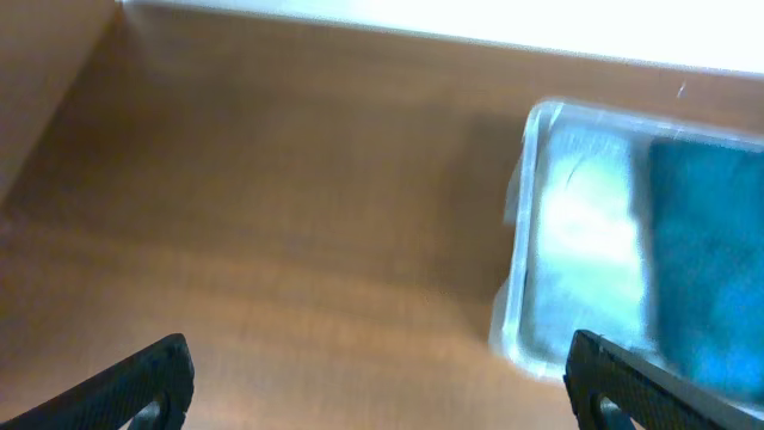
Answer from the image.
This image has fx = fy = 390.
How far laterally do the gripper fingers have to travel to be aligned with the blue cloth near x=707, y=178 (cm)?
right 31.9 centimetres
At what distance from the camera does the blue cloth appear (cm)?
37.8 centimetres
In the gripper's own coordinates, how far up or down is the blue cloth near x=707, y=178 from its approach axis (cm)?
down 6.1 centimetres
